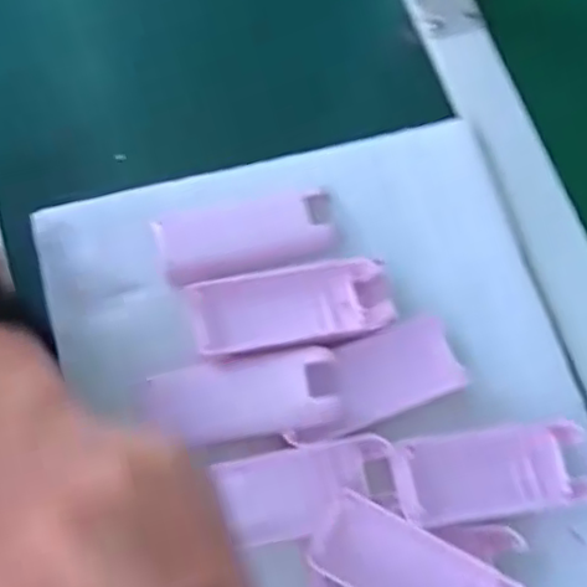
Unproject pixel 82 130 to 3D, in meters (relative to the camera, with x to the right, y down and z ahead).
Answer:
(-0.202, -0.155, 0.720)

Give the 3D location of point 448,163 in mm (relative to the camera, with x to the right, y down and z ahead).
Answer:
(93, -78, 477)

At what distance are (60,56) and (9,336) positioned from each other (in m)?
0.492

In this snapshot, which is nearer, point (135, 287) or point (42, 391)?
point (42, 391)

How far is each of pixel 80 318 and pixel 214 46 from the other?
35.7cm

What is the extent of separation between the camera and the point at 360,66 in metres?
0.699

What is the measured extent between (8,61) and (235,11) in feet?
0.693

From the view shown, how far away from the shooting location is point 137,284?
42.9 centimetres

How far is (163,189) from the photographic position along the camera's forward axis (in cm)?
45.6

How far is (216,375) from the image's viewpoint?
1.306 feet

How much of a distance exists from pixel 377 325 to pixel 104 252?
0.165 meters

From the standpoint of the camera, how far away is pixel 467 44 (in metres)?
0.537

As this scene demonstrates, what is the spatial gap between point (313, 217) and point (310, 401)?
11.2cm

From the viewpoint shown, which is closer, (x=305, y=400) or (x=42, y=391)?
(x=42, y=391)

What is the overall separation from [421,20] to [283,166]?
6.36 inches

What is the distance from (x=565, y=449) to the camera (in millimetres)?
404

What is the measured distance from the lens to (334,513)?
0.364 meters

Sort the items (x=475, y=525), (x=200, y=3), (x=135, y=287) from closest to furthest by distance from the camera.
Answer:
(x=475, y=525) < (x=135, y=287) < (x=200, y=3)

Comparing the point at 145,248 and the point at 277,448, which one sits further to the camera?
the point at 145,248

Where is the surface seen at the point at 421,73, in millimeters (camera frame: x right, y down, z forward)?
(112, -194, 702)

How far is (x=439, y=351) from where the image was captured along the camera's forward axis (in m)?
0.415

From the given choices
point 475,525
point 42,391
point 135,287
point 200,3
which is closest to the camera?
point 42,391

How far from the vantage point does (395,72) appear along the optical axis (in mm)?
703
